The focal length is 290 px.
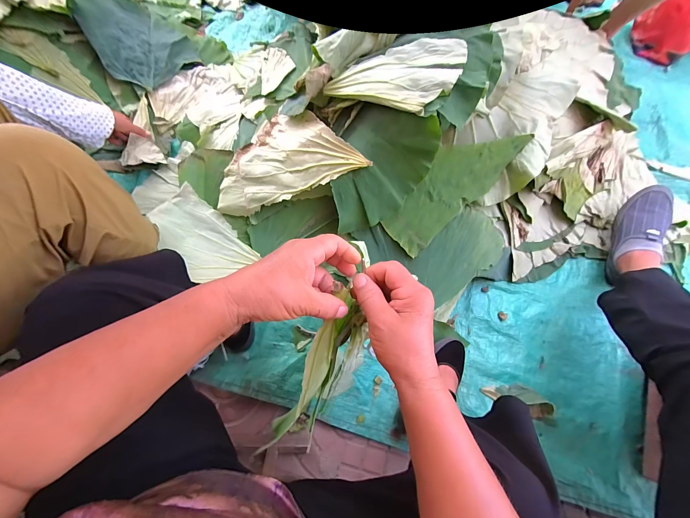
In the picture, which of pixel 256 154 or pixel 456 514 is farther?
pixel 256 154

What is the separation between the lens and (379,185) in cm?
68.0

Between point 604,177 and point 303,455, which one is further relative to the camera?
point 604,177

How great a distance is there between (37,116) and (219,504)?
2.823ft

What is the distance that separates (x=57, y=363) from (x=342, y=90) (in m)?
0.651

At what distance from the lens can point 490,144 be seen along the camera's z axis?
70.4 cm

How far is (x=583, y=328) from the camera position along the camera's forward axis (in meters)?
0.750

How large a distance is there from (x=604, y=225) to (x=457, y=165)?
1.653ft

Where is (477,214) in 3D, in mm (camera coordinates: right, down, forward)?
(337, -111, 737)

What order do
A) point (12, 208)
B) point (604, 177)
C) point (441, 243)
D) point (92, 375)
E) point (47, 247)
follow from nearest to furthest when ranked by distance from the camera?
point (92, 375)
point (12, 208)
point (47, 247)
point (441, 243)
point (604, 177)

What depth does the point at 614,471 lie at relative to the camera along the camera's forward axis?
0.639 m

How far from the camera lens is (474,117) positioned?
0.700 meters

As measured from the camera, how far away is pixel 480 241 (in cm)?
72.5

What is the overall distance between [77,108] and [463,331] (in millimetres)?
1108

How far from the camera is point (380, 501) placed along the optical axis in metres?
0.339

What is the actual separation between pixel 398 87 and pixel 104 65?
960 millimetres

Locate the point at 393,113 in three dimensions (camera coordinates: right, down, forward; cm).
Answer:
(10.1, -30.4, 61.0)

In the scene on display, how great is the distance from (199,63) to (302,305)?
1.158 m

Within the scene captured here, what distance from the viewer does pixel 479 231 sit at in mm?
728

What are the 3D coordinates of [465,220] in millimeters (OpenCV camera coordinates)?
(303, -96, 730)

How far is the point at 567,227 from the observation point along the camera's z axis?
0.823 metres

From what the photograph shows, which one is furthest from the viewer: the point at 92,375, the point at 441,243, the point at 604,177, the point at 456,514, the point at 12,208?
the point at 604,177
